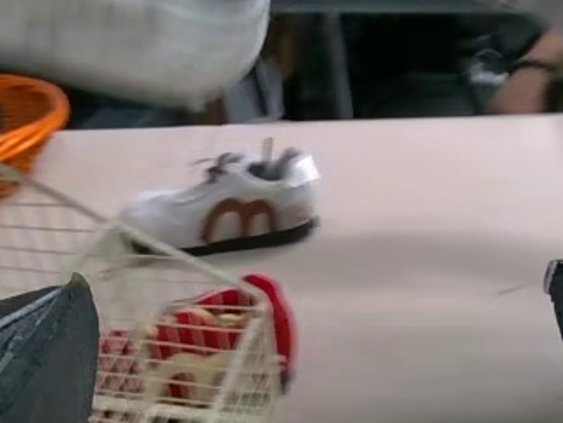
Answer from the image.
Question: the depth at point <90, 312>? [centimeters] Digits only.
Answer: 9.5

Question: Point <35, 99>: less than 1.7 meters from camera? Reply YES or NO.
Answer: YES

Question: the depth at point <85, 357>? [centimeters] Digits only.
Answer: 9.2

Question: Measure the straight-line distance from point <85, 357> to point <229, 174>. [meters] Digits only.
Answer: 0.415

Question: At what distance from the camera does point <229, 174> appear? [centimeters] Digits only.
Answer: 50.4

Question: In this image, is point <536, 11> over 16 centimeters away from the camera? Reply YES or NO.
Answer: YES

